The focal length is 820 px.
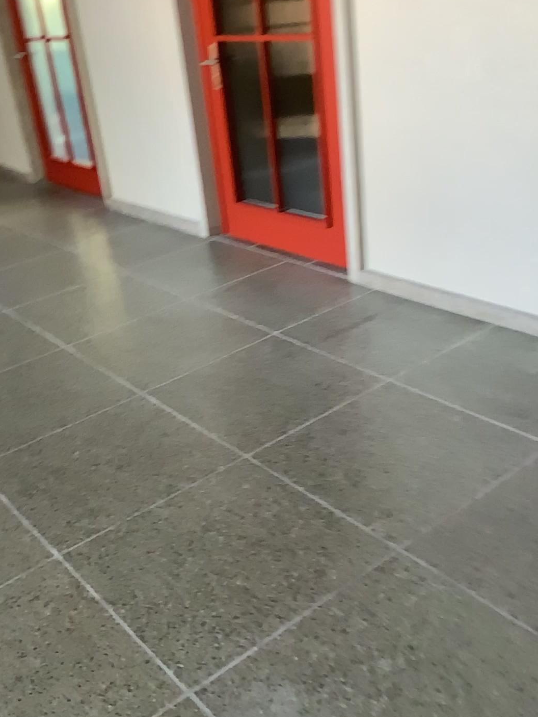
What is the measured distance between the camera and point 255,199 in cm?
454

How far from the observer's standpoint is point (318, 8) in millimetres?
3537

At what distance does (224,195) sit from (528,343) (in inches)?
85.2

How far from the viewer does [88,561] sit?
7.57 ft

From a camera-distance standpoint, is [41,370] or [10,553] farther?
[41,370]

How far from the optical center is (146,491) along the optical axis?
2584 millimetres

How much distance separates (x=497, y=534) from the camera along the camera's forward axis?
223 centimetres

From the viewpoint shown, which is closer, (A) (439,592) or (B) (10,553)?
(A) (439,592)

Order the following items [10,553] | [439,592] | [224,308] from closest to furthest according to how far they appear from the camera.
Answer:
1. [439,592]
2. [10,553]
3. [224,308]

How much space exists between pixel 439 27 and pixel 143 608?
7.79ft

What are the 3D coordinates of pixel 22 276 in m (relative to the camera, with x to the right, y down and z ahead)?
(-1.38, -0.46, 4.57)

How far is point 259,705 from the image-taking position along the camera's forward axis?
5.94ft

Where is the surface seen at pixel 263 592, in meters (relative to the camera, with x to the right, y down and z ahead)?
(-0.01, 0.60, 2.13)

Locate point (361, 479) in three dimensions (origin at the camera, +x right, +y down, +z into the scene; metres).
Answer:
(0.28, 0.37, 2.52)

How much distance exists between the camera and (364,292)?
384 cm

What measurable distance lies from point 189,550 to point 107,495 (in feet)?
1.35

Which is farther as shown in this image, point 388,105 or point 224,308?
point 224,308

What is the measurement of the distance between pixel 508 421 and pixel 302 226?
1.89m

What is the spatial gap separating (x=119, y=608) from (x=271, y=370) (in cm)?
131

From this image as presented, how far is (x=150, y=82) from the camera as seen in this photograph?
4.85m

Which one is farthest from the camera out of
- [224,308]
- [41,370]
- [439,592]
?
[224,308]

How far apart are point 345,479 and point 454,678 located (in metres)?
0.80

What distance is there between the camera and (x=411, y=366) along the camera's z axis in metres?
3.13
